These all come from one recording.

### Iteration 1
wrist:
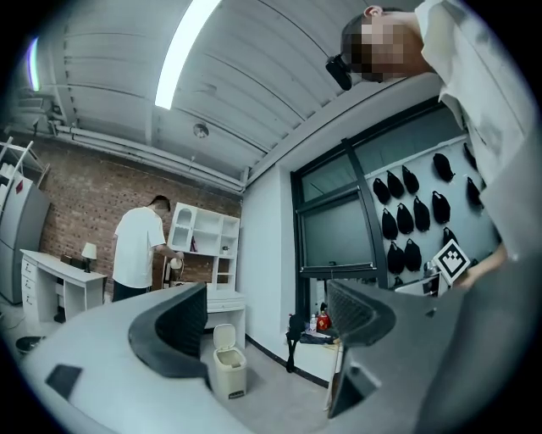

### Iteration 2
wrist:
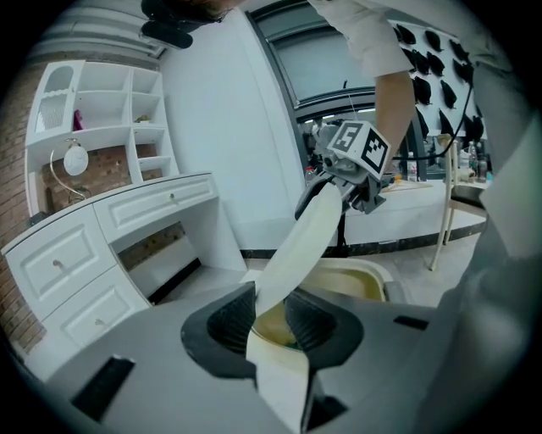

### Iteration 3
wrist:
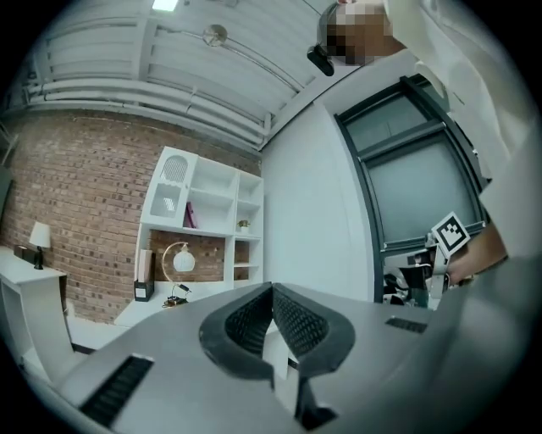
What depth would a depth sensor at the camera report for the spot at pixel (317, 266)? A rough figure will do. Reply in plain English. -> Looks like 0.9 m.
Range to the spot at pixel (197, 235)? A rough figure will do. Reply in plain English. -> Roughly 1.1 m from the viewpoint.
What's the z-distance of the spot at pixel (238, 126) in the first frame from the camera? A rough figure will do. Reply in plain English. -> That's 1.5 m.
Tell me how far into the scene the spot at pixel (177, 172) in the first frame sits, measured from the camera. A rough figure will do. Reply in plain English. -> It's roughly 1.9 m from the lens.
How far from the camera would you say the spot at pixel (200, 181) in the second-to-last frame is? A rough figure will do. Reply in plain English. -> The depth is 0.6 m.
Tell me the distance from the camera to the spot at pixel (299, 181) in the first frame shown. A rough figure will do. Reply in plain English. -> It's about 2.1 m away.
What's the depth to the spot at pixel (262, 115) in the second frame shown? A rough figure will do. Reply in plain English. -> 0.6 m.
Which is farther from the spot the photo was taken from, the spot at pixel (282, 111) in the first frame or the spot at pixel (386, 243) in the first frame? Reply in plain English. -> The spot at pixel (282, 111) in the first frame is the farther one.
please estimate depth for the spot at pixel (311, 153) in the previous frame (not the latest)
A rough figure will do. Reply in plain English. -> 1.0 m.
